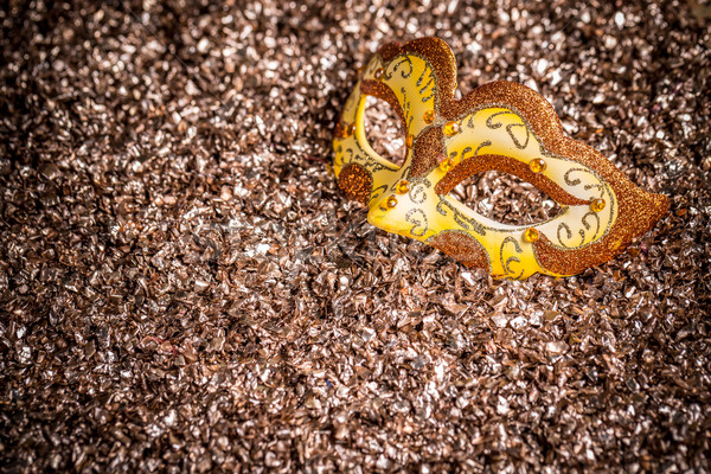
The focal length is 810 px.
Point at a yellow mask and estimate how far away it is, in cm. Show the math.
Location: (480, 149)
Endpoints: (347, 104), (634, 237)
Size in pixels = √((634 - 347)² + (237 - 104)²) = 316 px
True size ≈ 8.8 cm
Distance = focal length × true size / size in pixels = 810 × 8.8 / 316 = 22.6 cm
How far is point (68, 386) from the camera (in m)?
0.217
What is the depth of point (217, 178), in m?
0.259
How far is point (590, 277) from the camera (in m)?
0.234
